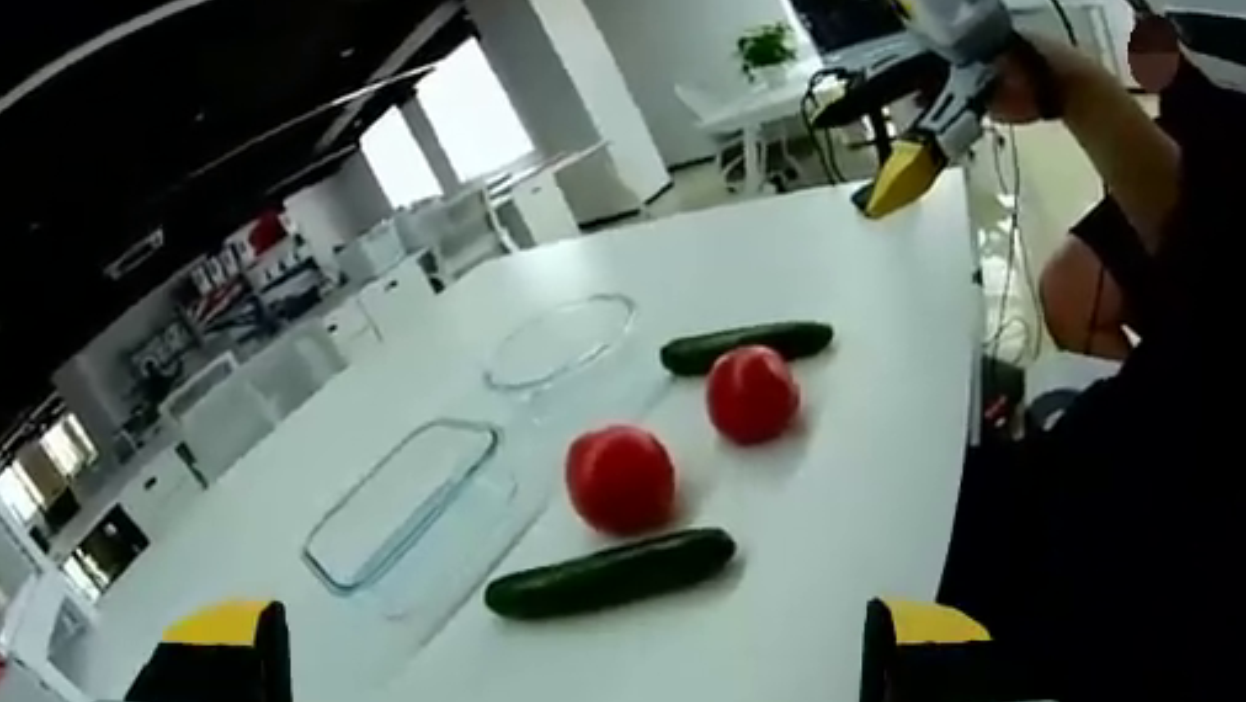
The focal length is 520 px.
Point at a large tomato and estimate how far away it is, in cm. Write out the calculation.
Position in the image: (619, 466)
Edges: (567, 480), (673, 480)
Apparent size = 673 − 567 = 106 px
Real size ≈ 6.8 cm
Depth = focal length × real size / apparent size = 520 × 6.8 / 106 = 33.4 cm
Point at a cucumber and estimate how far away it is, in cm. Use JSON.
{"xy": [646, 567], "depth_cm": 27.3}
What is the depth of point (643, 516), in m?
0.316
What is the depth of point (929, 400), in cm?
29.3
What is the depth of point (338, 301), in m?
2.519
